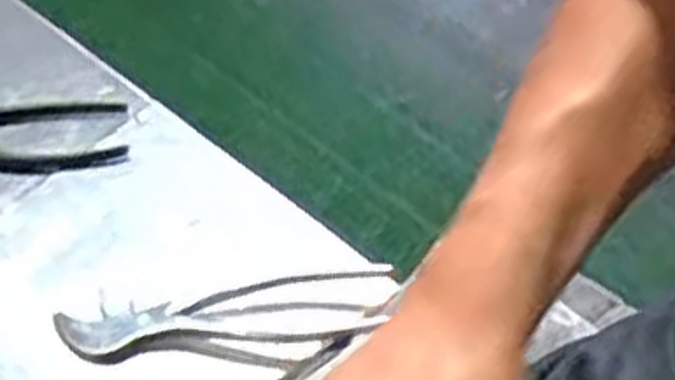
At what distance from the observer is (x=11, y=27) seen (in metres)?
0.84

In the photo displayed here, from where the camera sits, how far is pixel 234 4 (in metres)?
0.92

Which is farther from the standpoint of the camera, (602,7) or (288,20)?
(288,20)

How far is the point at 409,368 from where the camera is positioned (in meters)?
0.37

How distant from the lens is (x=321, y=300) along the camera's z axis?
689mm

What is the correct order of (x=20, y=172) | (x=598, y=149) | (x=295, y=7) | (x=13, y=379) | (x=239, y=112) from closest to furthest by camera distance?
(x=598, y=149), (x=13, y=379), (x=20, y=172), (x=239, y=112), (x=295, y=7)

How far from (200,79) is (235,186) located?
0.14 meters

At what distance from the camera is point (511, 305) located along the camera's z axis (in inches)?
14.76

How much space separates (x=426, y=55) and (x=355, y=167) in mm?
138

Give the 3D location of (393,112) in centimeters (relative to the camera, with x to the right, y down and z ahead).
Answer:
(4.1, -5.6, 85.4)

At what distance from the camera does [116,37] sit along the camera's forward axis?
0.88m

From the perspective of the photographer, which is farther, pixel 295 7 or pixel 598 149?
pixel 295 7

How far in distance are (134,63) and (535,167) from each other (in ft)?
1.68

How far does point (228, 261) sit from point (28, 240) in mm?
125

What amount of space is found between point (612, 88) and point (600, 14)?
34mm

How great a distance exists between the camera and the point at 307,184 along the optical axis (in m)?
0.79

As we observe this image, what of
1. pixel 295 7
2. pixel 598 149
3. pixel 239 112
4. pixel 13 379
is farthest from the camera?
pixel 295 7

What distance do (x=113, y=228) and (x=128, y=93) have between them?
0.368 feet

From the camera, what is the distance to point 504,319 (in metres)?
0.37

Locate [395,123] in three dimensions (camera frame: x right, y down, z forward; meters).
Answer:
(0.042, -0.048, 0.843)

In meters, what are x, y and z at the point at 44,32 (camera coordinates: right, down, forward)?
(-0.205, -0.110, 0.833)

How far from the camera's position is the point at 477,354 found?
36.8 cm

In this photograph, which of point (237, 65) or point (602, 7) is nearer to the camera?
point (602, 7)
